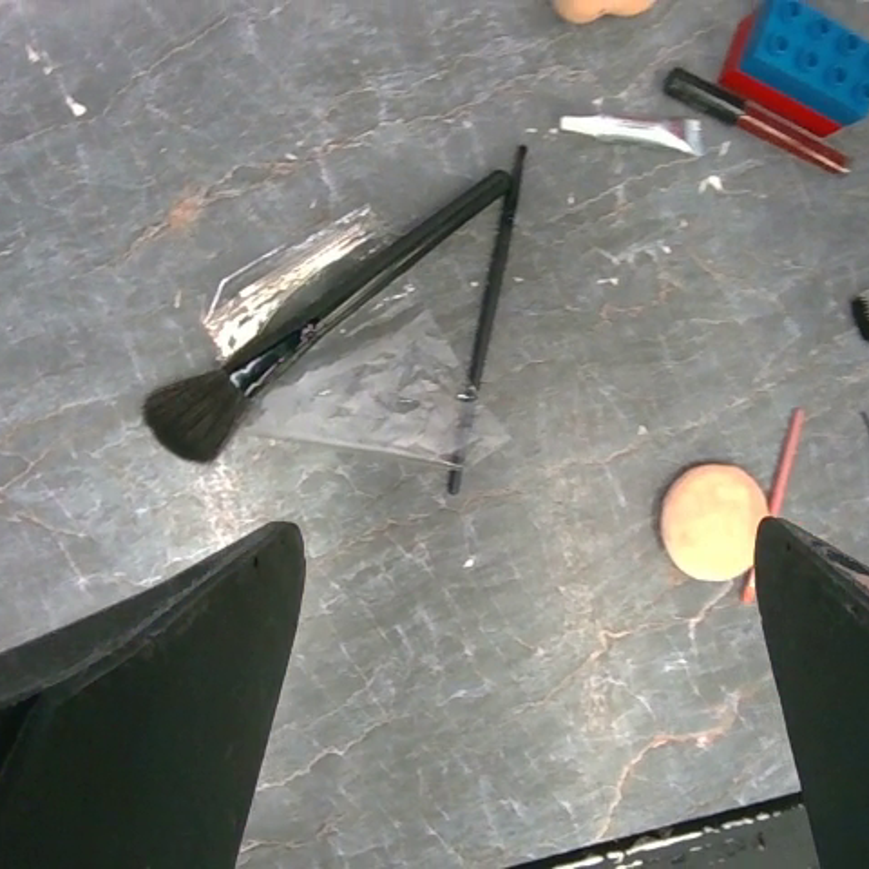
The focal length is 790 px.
Figure out whether the big black brush located at <194, 408> lies left or right of the hand. Format: JSON
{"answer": "left"}
Please say distance from gripper finger tip until the thin brush located at <860, 312>. (Unit: cm) Format: JSON
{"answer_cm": 32.5}
From the fingertips, how far forward (along the gripper axis) is the big black brush located at <194, 408>? (Unit: cm) Format: JSON
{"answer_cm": 13.6}
